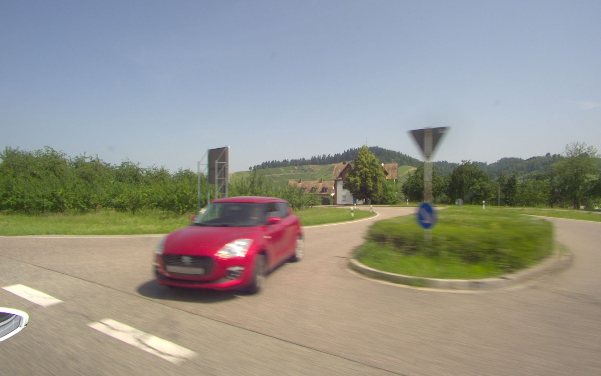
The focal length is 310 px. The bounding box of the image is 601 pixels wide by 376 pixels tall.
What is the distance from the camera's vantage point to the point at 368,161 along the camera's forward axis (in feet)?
229

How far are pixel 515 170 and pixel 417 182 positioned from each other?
19214mm

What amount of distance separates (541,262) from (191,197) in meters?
24.8

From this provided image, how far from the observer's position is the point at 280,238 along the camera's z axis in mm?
5829

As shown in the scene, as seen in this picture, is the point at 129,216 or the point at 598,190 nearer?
the point at 129,216

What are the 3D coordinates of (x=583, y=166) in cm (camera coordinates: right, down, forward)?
(5565, -412, 6055)

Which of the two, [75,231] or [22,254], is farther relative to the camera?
[75,231]

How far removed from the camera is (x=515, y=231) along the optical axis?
717cm

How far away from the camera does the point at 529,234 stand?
680cm

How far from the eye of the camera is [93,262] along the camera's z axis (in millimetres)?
6996

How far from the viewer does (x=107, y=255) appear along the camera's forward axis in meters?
7.91

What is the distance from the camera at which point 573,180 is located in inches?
2103

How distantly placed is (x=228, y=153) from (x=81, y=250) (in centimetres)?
809

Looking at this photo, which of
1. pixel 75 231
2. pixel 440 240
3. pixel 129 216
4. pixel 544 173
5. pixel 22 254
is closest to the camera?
pixel 440 240

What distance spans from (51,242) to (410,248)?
1096cm

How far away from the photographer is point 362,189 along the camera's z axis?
71.2 metres

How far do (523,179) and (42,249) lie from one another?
69158 mm

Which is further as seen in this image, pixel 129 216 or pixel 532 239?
pixel 129 216

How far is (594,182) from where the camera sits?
46790 millimetres

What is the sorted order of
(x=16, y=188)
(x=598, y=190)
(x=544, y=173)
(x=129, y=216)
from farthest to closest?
1. (x=544, y=173)
2. (x=598, y=190)
3. (x=16, y=188)
4. (x=129, y=216)

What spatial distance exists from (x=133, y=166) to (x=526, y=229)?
77.8m

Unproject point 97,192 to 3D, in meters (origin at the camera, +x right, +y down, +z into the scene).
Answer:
(-21.12, 0.44, 32.09)

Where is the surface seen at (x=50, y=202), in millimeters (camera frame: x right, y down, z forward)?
(-21653, 1186, 26681)
